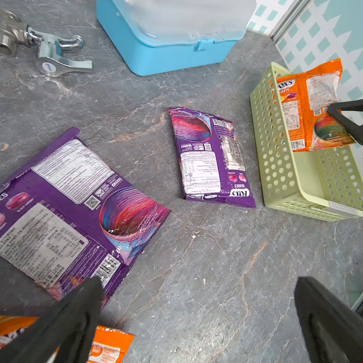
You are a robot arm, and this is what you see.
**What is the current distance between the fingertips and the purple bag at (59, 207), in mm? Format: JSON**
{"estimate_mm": 174}

